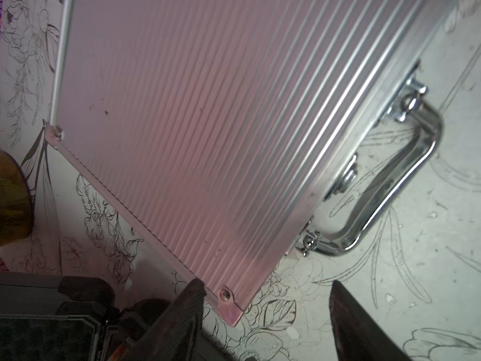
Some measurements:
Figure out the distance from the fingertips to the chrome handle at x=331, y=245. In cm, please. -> The gap is 8.0 cm.
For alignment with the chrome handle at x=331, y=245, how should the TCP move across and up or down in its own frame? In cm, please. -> Move 5.0 cm right and 2.8 cm down.
